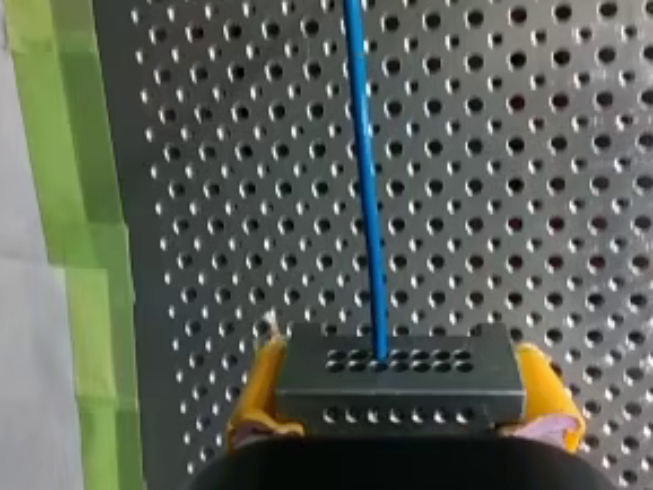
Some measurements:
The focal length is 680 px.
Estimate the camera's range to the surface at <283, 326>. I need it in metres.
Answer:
0.381 metres
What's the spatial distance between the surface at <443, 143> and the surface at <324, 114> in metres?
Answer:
0.063 metres
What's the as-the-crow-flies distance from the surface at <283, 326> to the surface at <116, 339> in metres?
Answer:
0.103 metres
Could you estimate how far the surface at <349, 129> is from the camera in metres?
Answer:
0.346 metres
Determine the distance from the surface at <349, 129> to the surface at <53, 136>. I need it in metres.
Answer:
0.165 metres
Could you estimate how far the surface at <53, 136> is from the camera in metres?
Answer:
0.390 metres
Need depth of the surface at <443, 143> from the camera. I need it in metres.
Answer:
0.337 metres
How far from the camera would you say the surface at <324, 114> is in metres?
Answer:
0.349 metres
